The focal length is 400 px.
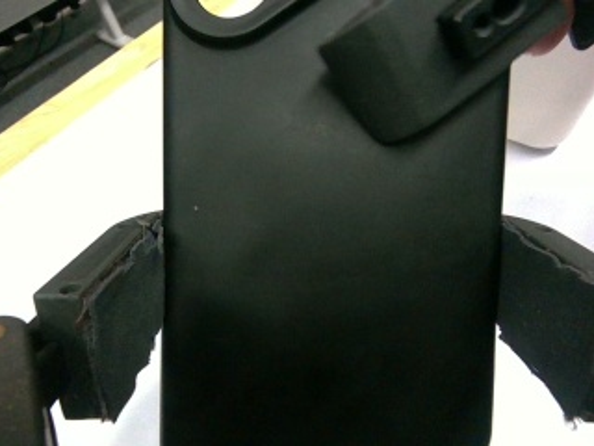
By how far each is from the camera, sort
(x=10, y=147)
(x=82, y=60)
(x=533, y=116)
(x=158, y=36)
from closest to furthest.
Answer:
(x=533, y=116), (x=10, y=147), (x=158, y=36), (x=82, y=60)

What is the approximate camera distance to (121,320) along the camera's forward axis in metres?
0.071

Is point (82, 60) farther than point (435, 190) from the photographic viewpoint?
Yes

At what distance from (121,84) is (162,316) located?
41.7 centimetres

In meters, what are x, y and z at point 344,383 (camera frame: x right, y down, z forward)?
(0.010, 0.035, 0.089)

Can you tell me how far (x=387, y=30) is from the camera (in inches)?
2.72

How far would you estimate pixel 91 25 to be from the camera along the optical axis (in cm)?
186.1

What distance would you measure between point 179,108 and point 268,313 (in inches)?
1.84

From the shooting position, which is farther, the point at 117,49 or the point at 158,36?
the point at 117,49

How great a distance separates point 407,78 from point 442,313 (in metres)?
0.048

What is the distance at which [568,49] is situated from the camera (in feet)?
0.713

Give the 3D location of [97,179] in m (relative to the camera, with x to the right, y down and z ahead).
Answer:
(-0.162, -0.035, 0.323)

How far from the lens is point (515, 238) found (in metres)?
0.082

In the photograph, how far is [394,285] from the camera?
86 mm

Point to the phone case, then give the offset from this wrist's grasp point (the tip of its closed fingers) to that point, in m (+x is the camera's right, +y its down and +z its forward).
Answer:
[333, 249], offset (0.000, -0.002, -0.029)

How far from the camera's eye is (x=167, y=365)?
0.296 feet

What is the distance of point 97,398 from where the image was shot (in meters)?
0.066
